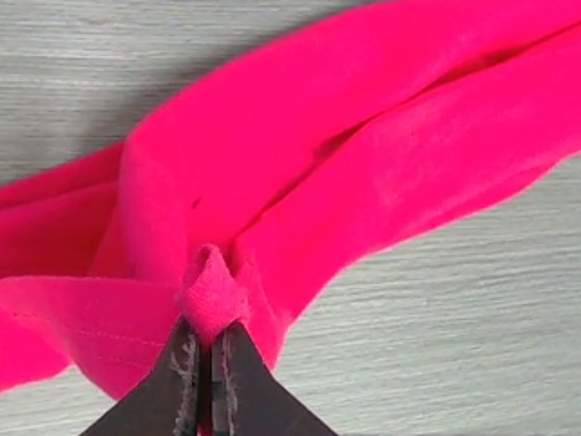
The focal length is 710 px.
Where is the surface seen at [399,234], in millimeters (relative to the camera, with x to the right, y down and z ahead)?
(50, 8, 340)

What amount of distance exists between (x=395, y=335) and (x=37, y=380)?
180mm

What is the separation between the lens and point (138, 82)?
299 mm

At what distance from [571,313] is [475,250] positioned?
81 millimetres

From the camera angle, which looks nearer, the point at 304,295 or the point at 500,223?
the point at 304,295

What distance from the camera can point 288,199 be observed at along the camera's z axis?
1.030 feet

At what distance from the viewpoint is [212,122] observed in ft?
0.962

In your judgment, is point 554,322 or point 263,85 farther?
point 554,322

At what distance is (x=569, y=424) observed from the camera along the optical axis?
0.431 m

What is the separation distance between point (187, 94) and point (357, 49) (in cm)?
7.8

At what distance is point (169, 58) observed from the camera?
0.303m

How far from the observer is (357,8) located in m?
0.336

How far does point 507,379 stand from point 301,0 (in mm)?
236

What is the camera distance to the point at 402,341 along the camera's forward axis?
1.224ft

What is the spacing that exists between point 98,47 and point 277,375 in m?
0.173

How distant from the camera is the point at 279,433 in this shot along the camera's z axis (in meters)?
0.084

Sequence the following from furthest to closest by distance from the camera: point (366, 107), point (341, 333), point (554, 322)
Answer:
point (554, 322)
point (341, 333)
point (366, 107)

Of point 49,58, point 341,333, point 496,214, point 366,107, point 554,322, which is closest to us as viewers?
point 49,58

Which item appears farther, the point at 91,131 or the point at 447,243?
the point at 447,243

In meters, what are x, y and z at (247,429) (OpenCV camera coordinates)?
(-0.005, 0.025, 0.084)

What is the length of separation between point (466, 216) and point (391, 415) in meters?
0.111

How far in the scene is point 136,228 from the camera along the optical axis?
284mm

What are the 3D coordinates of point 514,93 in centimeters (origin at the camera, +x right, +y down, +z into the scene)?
(10.4, -5.8, 34.2)
